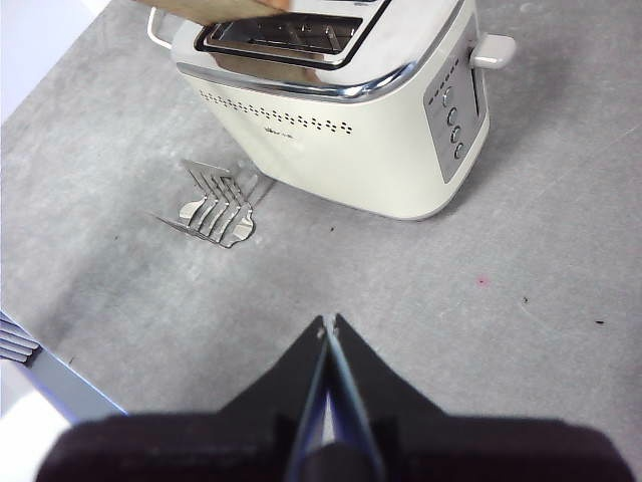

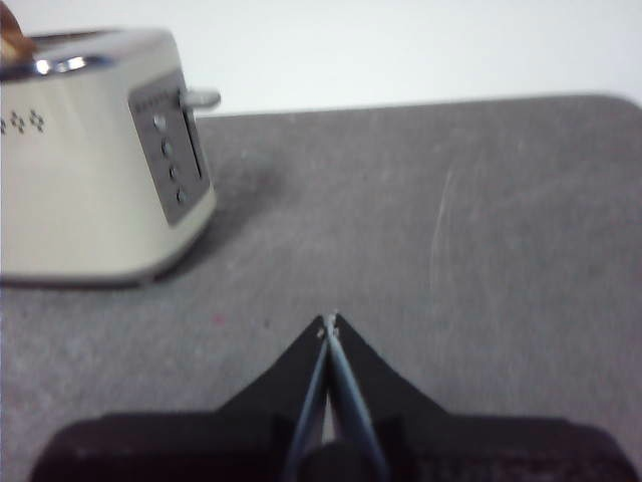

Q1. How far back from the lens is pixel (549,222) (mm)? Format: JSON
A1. {"answer_mm": 396}

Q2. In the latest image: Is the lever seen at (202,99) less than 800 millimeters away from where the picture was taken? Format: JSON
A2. {"answer": true}

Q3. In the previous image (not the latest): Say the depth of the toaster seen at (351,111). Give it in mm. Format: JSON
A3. {"answer_mm": 308}

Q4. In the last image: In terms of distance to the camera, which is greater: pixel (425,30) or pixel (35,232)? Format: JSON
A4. {"answer": "pixel (425,30)"}

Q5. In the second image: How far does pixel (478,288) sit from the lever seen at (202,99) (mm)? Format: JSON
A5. {"answer_mm": 256}

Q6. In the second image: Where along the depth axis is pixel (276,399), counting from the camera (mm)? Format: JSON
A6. {"answer_mm": 84}

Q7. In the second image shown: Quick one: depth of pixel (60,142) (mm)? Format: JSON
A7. {"answer_mm": 297}

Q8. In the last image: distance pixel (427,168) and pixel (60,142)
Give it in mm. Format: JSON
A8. {"answer_mm": 364}

